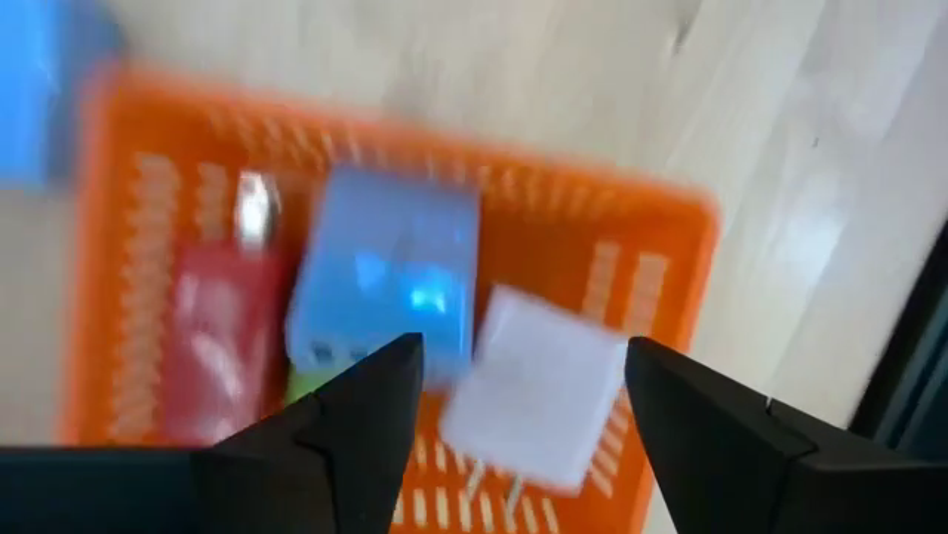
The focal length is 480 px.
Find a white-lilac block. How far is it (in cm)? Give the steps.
Location: (529, 389)
Endpoints: (503, 471), (569, 313)
Size in pixels = sqrt((569 - 503)**2 + (471 - 313)**2) = 171 px
Real size ~ 4.4 cm
Distance from the camera = focal length * real size / size in pixels = 480 * 4.4 / 171 = 12.4 cm
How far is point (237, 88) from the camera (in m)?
0.156
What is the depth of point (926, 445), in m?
0.217
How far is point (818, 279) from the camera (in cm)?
19.8
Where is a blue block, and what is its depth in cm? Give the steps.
Location: (388, 282)
Endpoints: (301, 265), (475, 285)
Size in pixels = sqrt((475 - 301)**2 + (285 - 265)**2) = 175 px
Real size ~ 4.3 cm
Distance from the camera = focal length * real size / size in pixels = 480 * 4.3 / 175 = 11.8 cm
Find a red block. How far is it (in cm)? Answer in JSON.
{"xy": [219, 334], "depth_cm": 12.1}
